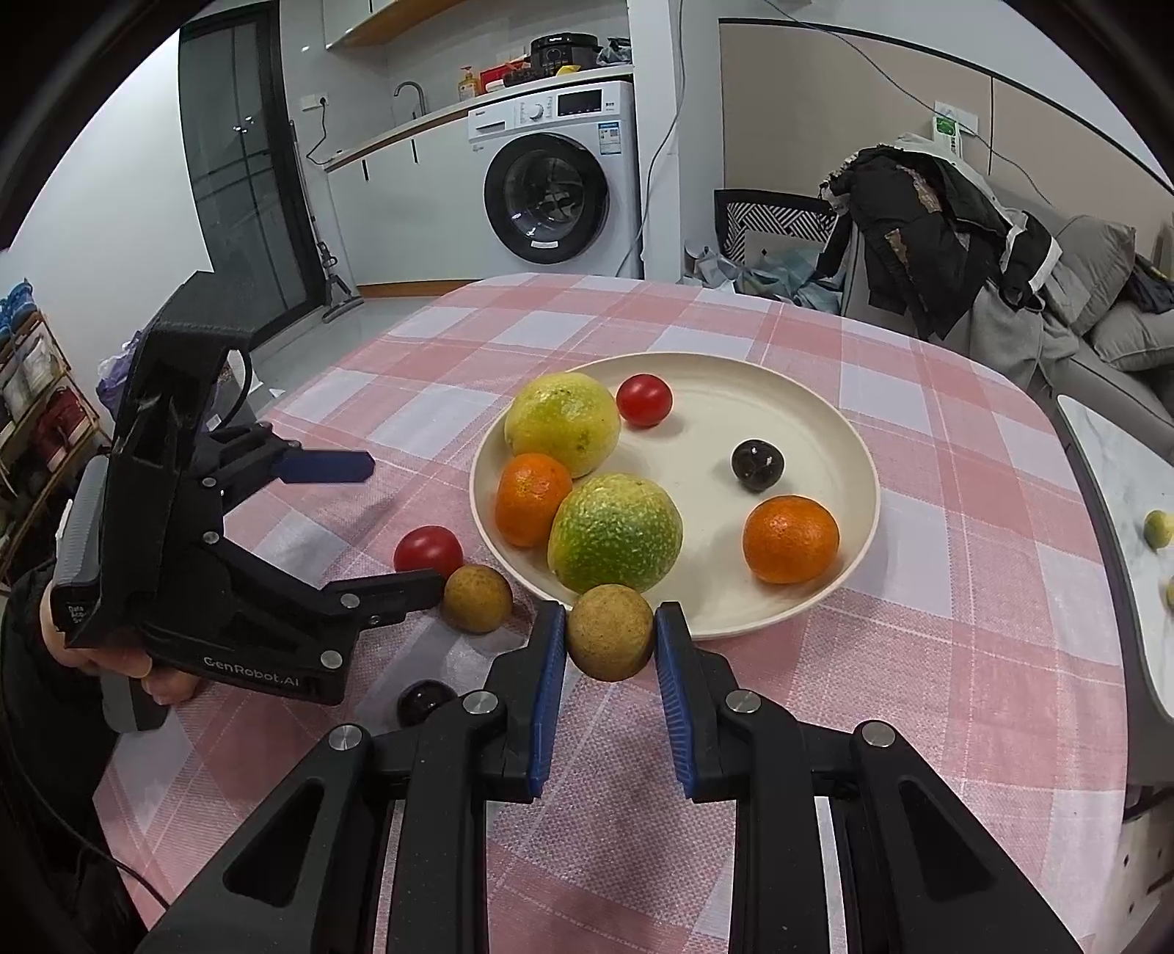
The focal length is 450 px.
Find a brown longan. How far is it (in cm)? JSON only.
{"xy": [610, 632], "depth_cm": 11.2}
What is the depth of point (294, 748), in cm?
13.9
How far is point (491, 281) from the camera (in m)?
0.54
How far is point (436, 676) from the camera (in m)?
0.17
